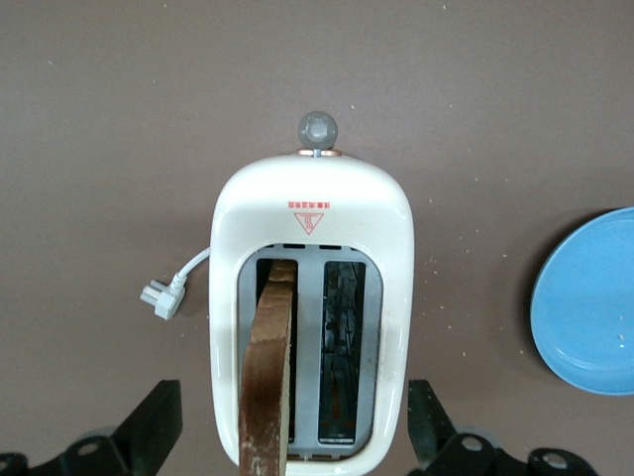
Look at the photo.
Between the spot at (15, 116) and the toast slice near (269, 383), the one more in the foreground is the toast slice near (269, 383).
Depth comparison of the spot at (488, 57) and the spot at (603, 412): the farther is the spot at (603, 412).
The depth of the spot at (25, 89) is 36.5 cm.
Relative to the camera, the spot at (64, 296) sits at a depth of 40.7 cm.
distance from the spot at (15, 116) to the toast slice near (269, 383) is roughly 38.4 cm
